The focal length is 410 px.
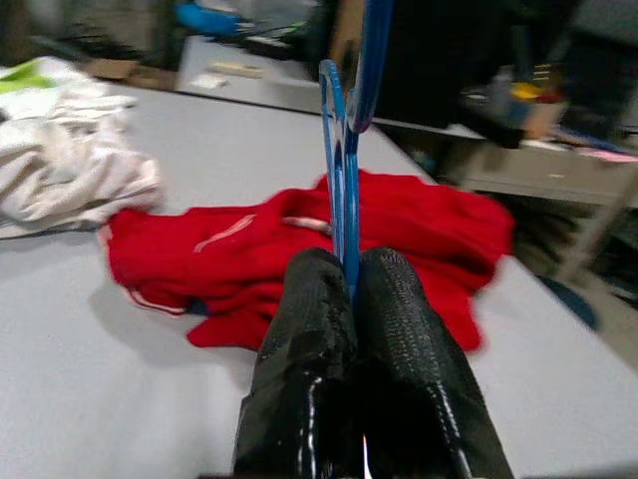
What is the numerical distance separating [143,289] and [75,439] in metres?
0.10

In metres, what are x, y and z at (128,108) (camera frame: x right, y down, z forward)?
(-0.291, -0.191, 0.611)

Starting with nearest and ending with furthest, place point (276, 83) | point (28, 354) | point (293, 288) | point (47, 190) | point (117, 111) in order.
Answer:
1. point (293, 288)
2. point (28, 354)
3. point (47, 190)
4. point (117, 111)
5. point (276, 83)

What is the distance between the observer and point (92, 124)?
0.48 meters

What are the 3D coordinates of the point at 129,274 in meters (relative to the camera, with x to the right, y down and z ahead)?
(-0.122, 0.027, 0.258)

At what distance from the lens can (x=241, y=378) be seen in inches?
9.34

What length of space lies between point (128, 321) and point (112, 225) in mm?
107

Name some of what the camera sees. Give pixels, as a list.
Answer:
- blue hanger (343, 160)

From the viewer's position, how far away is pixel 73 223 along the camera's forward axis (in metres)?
0.31

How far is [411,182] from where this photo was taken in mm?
540

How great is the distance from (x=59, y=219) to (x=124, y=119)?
0.29 metres

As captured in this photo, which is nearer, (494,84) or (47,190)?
(47,190)

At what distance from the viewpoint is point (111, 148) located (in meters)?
0.34

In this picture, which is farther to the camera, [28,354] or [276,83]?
[276,83]

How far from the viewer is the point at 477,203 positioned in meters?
0.52

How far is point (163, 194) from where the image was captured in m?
0.40

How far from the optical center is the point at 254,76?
3.251 ft

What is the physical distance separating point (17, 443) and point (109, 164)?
0.21 metres
